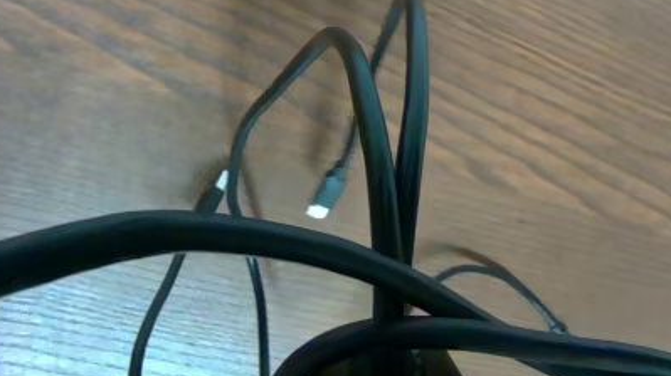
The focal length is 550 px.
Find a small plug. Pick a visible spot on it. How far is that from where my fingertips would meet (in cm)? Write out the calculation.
Where the fingertips would meet: pixel (378, 369), depth ≈ 9.5 cm
Small plug: pixel (330, 190), depth ≈ 30.1 cm
Forward = object depth - fingertip depth = 30.1 - 9.5 = 20.6 cm
Right of the fingertips ≈ -2.8 cm
Down from the fingertips ≈ -2.6 cm
Total distance = √(forward² + right² + down²) = √(20.6² + (-2.8)² + (-2.6)²) = 21.0 cm
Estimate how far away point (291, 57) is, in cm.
29.1
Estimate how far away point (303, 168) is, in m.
0.296
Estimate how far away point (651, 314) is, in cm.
39.0
